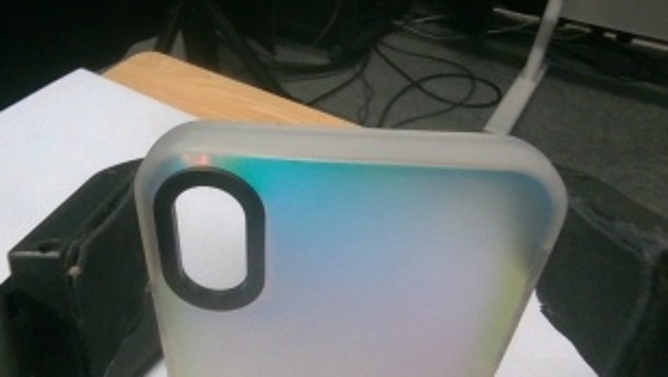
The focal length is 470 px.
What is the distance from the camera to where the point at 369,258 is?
3.06 inches

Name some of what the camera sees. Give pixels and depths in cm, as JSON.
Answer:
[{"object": "frosted translucent phone case", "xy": [350, 282], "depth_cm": 8.0}]

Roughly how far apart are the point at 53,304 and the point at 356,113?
148.3cm

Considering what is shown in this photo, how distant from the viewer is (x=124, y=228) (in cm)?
7.6

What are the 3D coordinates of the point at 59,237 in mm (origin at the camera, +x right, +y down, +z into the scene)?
(-40, 7, 65)

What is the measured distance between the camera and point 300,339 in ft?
0.282

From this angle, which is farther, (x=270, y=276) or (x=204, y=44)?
(x=204, y=44)

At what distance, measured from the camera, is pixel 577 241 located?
0.273 feet

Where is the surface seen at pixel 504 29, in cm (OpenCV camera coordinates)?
(67.0, -63.4, 190.2)

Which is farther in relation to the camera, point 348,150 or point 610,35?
point 610,35

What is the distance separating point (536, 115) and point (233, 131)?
5.337ft

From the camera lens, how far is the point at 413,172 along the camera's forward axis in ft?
0.231

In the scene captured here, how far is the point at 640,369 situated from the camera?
2.97 inches

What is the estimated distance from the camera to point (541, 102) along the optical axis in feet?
5.228

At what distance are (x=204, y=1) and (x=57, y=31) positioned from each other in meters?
0.450

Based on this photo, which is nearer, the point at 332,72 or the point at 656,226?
the point at 656,226

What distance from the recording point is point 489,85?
1.650 m

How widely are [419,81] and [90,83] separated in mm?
1326
